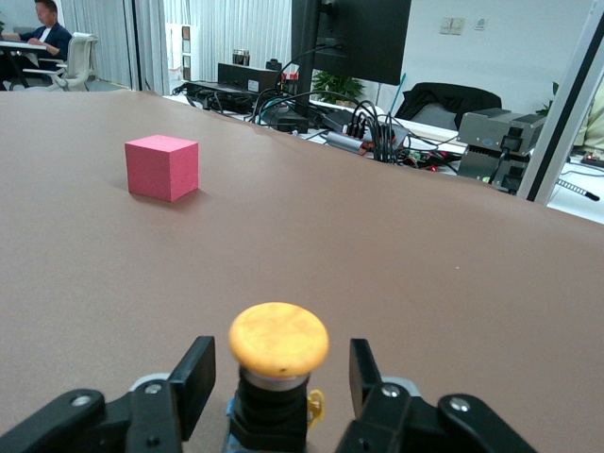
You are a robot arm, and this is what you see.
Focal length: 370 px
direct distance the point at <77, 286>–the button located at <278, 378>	211 mm
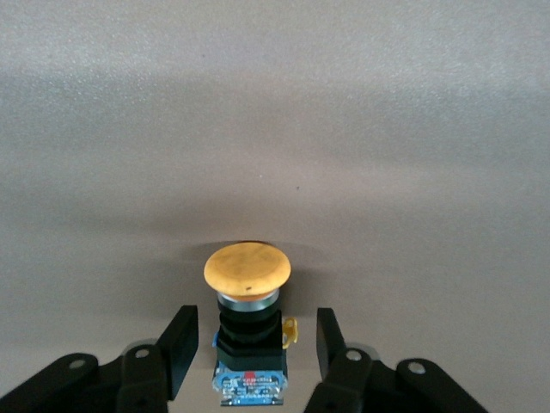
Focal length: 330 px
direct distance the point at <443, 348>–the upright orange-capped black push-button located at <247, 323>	117 mm
